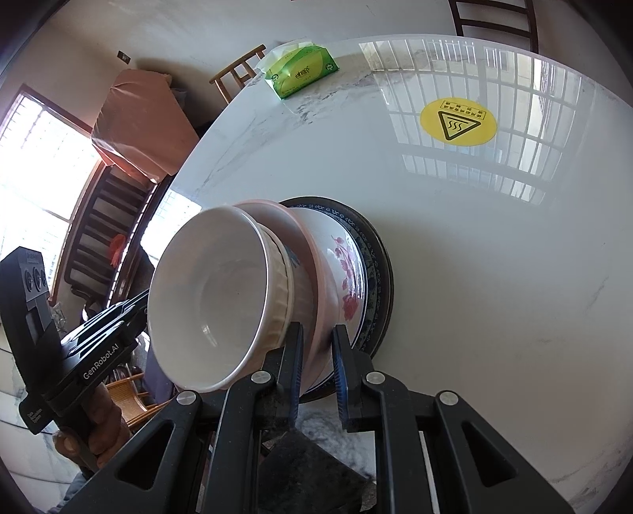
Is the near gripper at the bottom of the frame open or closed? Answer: It's open, with a gap between the two black fingers.
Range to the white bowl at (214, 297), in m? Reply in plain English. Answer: Somewhere near 0.177 m.
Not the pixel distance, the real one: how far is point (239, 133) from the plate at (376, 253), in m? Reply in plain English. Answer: My estimate is 0.418 m.
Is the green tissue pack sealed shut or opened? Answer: It's opened, with a white tissue sticking out of the top.
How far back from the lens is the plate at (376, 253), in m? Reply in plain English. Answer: Around 0.183 m.
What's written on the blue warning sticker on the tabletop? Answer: The sticker is yellow, not blue; its text is too small to read reliably.
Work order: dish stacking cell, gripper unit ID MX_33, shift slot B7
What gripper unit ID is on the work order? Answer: The gripper unit ID is MX_33.
